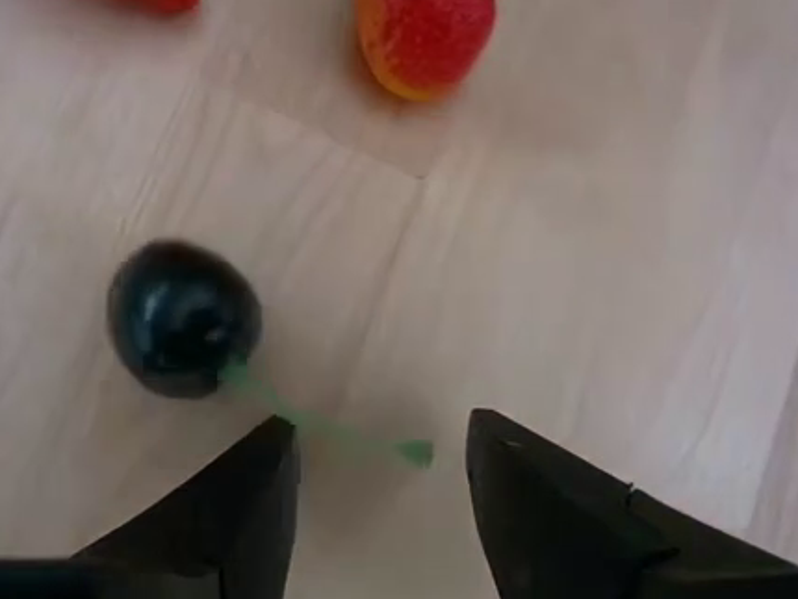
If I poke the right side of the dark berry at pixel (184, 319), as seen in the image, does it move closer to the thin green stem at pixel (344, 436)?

no

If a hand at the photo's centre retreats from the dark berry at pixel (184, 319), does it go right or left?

right

